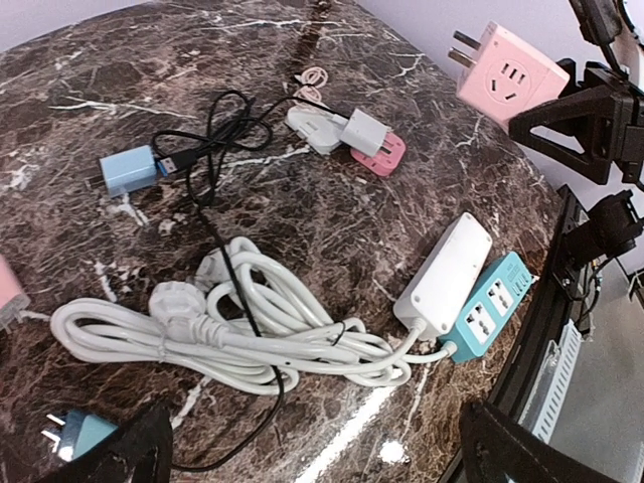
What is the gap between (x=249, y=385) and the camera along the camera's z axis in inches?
8.74

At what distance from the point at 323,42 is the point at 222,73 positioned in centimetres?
20.3

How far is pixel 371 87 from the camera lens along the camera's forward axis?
1.546 feet

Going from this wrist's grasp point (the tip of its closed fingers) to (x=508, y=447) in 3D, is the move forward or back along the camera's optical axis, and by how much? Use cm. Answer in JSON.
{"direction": "back", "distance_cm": 2.7}

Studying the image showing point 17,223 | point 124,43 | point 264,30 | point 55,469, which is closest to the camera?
point 55,469

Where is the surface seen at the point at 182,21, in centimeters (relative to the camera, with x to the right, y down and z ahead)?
(-18.9, -32.0, 40.5)

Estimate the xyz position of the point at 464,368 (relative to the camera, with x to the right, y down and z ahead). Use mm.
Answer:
(153, 127, 311)

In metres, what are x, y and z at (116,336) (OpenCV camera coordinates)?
(-0.125, 0.060, 0.190)

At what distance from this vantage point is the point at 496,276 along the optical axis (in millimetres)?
343

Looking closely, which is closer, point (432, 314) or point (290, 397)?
point (290, 397)

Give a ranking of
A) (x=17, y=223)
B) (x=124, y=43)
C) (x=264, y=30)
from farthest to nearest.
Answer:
(x=264, y=30), (x=124, y=43), (x=17, y=223)

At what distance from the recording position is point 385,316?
1.007 ft

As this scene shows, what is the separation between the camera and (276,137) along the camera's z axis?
358mm

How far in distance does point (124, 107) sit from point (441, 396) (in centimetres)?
43.1

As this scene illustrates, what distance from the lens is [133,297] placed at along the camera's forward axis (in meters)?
0.238

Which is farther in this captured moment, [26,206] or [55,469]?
[26,206]

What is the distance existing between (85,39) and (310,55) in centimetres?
32.3

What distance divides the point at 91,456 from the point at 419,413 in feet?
0.917

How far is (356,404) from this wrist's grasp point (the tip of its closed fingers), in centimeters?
18.8

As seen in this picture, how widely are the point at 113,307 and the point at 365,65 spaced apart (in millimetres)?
492

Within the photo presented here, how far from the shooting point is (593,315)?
437 millimetres

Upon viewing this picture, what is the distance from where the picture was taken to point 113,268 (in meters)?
0.241

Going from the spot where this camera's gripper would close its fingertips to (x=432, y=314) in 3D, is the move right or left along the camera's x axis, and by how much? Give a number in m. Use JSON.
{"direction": "right", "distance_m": 0.100}

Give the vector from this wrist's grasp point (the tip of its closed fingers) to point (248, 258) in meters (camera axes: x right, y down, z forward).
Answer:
(-0.042, -0.045, 0.113)

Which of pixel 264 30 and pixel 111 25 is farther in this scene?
pixel 264 30

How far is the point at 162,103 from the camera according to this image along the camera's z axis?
32.8 cm

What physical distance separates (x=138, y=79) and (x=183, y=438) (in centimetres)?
36.4
